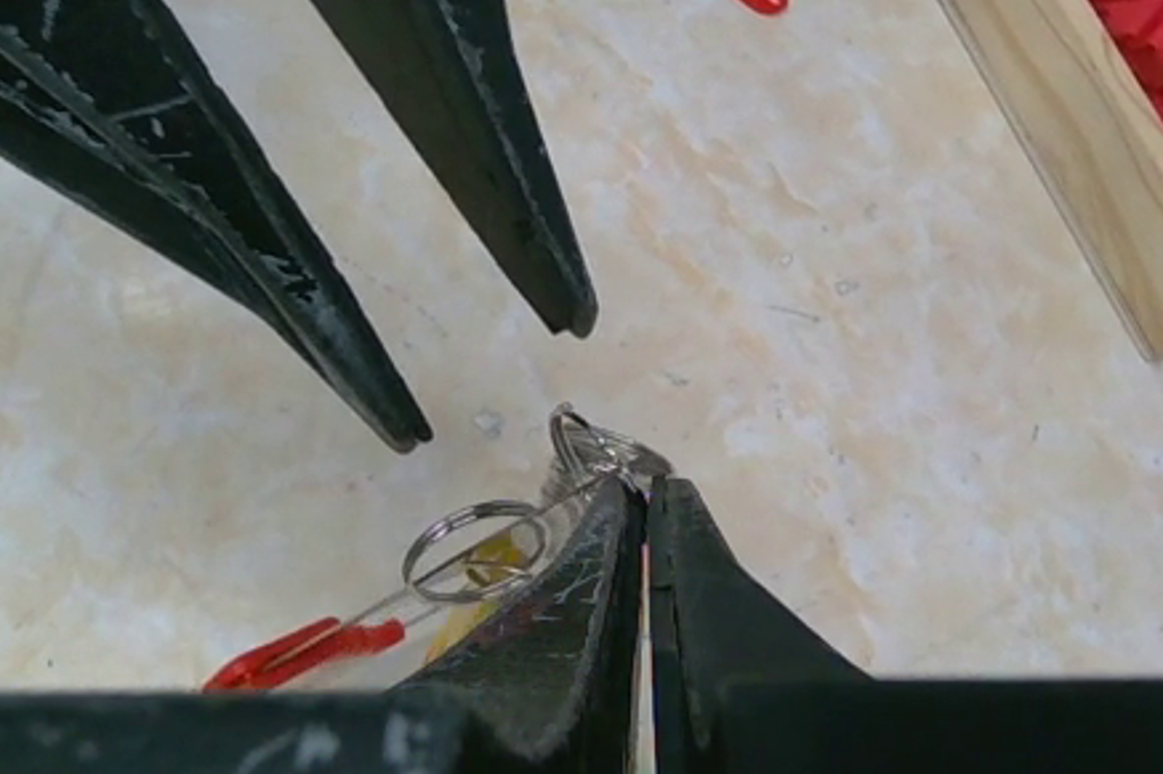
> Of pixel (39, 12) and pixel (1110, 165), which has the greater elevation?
Pixel (39, 12).
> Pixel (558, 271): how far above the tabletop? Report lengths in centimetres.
18.8 centimeters.
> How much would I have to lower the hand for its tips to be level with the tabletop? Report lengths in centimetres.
17.4 centimeters.
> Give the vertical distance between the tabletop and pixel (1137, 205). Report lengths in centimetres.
3.5 centimeters.
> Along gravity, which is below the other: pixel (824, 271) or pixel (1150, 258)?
Pixel (824, 271).
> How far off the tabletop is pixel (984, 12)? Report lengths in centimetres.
1.7 centimeters.
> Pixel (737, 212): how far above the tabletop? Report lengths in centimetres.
0.0 centimeters.
